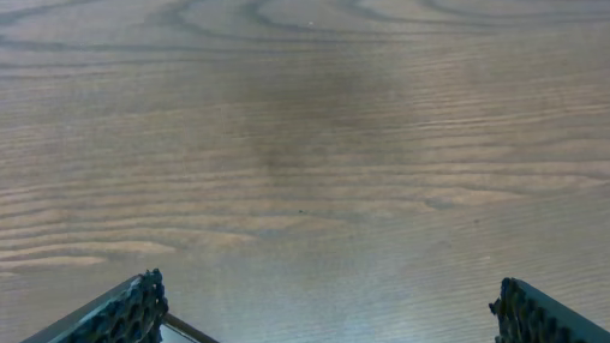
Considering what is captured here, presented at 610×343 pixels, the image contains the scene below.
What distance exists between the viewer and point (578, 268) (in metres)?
0.361

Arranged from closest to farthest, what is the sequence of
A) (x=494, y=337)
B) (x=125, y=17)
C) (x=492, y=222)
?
(x=494, y=337) → (x=492, y=222) → (x=125, y=17)

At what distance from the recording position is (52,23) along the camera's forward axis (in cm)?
43.7

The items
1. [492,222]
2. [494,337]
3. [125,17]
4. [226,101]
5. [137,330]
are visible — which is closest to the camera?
[137,330]

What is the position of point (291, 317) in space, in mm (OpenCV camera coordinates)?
(-12, 131, 357)

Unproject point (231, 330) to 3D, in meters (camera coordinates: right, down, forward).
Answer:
(-0.064, 0.141, 0.355)

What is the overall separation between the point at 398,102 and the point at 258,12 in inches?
7.33

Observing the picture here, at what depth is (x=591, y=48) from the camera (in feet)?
1.393

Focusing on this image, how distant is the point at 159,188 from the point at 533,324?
14.34 inches

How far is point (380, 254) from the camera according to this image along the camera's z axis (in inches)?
14.52

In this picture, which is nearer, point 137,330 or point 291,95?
point 137,330

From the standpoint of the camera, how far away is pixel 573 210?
0.376m

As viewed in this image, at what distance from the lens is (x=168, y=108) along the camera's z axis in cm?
41.0

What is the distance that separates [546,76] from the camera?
1.364ft

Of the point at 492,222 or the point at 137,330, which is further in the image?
the point at 492,222

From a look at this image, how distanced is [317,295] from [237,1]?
1.078 ft

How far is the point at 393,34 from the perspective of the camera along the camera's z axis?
0.431 meters

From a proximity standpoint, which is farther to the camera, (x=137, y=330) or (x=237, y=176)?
(x=237, y=176)

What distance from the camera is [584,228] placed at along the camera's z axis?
1.217 ft

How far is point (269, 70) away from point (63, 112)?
8.29 inches

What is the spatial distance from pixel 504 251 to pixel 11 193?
47.4 cm

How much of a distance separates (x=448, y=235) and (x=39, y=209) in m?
0.389

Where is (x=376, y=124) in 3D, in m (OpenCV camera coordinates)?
(0.075, -0.050, 0.403)
